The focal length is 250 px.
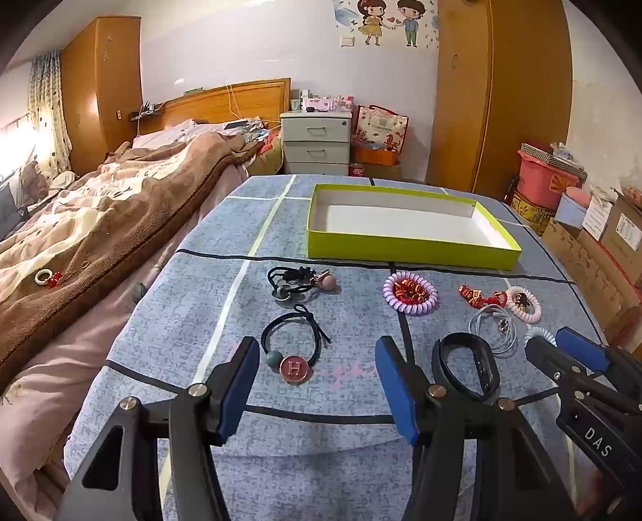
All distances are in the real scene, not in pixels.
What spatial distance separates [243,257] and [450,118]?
4.932ft

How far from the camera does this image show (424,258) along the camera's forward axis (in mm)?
258

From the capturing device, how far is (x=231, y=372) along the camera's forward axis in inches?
3.25

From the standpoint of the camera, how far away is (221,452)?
109mm

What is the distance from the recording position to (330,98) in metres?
1.399

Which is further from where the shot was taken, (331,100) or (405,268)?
(331,100)

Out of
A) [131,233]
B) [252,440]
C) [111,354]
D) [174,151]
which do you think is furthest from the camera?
[174,151]

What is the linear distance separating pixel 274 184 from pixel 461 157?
1.106 meters

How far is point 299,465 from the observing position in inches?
4.22

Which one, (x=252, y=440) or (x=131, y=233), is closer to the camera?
(x=252, y=440)

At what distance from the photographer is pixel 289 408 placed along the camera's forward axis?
5.48 inches

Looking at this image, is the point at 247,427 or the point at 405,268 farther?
the point at 405,268

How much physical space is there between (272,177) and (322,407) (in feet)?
1.466

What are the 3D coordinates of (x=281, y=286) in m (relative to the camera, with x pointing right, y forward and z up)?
(-0.034, 0.217, -0.023)

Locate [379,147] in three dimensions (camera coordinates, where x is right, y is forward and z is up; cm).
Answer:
(39.3, 153.5, 76.9)

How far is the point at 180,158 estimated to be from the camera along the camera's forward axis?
0.940 meters

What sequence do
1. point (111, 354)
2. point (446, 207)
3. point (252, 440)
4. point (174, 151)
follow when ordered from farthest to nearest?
point (174, 151) → point (446, 207) → point (111, 354) → point (252, 440)

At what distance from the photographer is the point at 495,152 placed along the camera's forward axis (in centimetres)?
86.1

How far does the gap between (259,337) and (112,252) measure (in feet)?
1.383

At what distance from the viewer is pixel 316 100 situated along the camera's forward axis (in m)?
1.420

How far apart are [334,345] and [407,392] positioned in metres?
0.113

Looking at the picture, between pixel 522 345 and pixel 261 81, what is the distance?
193.0 cm

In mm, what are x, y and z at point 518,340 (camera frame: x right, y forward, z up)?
(192, 177, -73)
